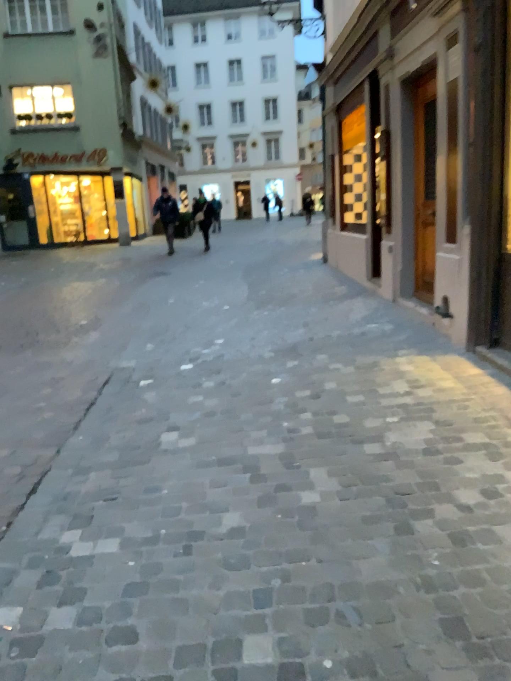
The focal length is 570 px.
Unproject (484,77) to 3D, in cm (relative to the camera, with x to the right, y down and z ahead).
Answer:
(158, -176, 392)

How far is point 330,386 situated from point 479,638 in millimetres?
2229

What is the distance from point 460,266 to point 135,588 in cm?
341

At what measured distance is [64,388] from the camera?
4.11m

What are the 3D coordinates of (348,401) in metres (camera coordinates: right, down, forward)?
(0.58, 0.42, 3.49)

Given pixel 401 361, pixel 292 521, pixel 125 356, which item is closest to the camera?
pixel 292 521

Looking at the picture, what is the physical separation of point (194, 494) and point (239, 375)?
1691 mm

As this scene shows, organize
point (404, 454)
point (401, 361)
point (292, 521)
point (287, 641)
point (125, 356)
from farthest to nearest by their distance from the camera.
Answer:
1. point (125, 356)
2. point (401, 361)
3. point (404, 454)
4. point (292, 521)
5. point (287, 641)

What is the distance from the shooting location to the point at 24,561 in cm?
218

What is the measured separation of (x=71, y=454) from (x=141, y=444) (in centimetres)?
37

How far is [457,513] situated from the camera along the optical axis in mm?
2230

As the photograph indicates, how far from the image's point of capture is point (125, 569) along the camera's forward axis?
2.08 meters

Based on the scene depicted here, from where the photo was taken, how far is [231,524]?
2.30 meters

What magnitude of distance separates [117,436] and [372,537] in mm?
1690

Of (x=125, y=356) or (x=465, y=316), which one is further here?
(x=125, y=356)

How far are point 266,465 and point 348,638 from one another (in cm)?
115

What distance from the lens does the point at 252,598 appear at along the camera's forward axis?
1.87 m

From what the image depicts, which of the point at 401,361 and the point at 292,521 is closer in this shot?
the point at 292,521

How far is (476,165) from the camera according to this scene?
4.12 m

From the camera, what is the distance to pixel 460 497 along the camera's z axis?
2.34 meters

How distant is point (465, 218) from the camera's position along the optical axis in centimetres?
428

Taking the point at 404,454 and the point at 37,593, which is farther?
the point at 404,454

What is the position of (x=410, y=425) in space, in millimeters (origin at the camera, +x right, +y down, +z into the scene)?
(841, 501, 3080)
